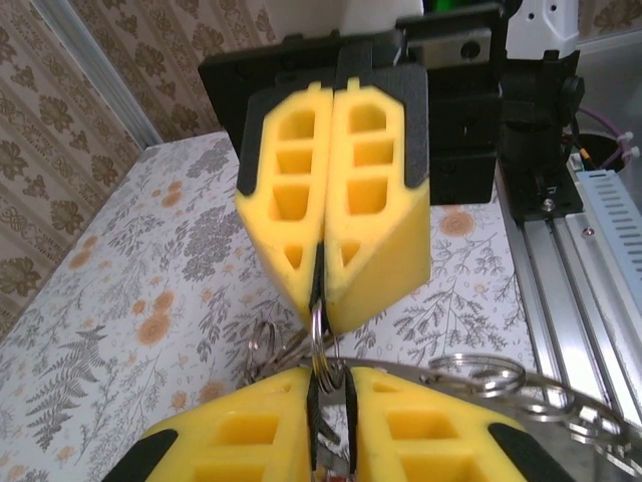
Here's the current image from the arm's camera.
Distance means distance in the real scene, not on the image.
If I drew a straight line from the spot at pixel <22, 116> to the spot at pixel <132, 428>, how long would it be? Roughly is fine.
~59 cm.
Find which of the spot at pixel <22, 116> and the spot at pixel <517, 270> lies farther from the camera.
The spot at pixel <22, 116>.
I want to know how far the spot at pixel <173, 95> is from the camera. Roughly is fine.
~85 cm.
